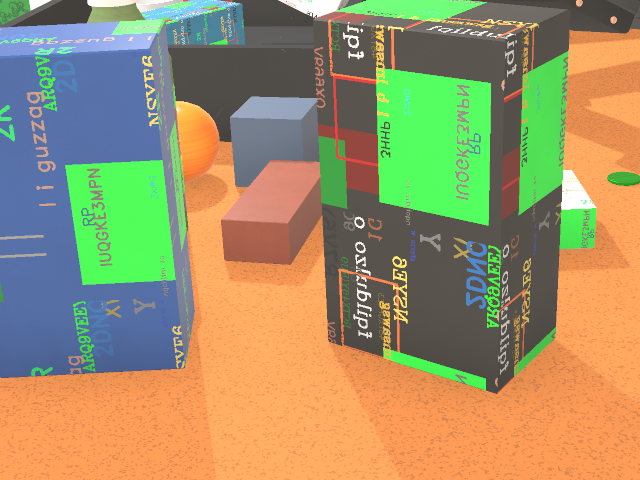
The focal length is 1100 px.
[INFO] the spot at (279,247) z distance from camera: 65 cm.
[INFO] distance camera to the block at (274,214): 65 cm.
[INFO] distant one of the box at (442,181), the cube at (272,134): The cube.
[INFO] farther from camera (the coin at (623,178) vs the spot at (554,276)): The coin at (623,178).
